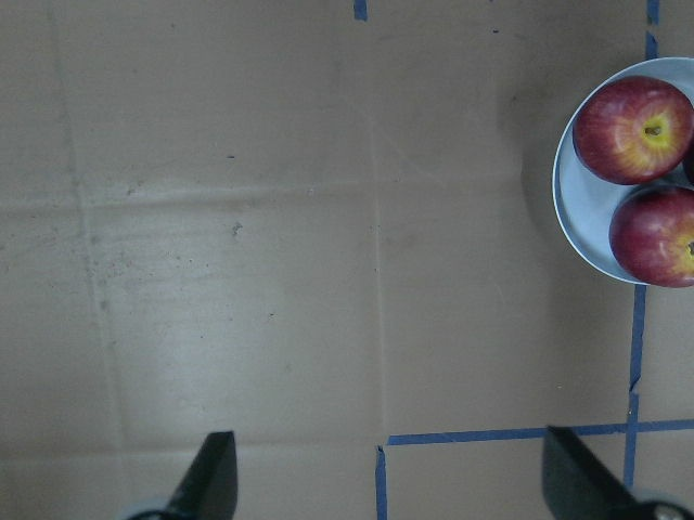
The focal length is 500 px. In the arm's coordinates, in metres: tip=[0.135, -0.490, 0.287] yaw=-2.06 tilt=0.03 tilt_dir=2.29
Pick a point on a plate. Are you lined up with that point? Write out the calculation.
Plate: pixel (587, 200)
Spot straight below the gripper: (367, 285)
Gap right in the image ≈ 0.188 m
Gap up in the image ≈ 0.073 m
Image right, in the arm's axes = (cos(yaw), sin(yaw)) = (cos(-2.06), sin(-2.06)) = (-0.470, -0.883)
Image up, in the arm's axes = (-sin(yaw), cos(yaw)) = (0.883, -0.470)
Move = gap right * image right + gap up * image up = 0.188 * (-0.470, -0.883) + 0.073 * (0.883, -0.470) = (-0.024, -0.200) m
Goal = tip + move = (0.135, -0.490) + (-0.024, -0.200) = (0.111, -0.690) m
Distance to move = sqrt((-0.024)^2 + (-0.200)^2) = 0.201 m
Lined up (within 0.02 m)? 0.201 >= 0.02, so no
